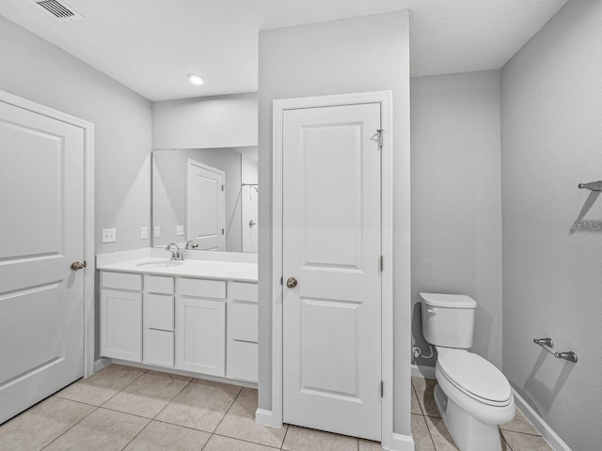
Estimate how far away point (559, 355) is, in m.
1.512
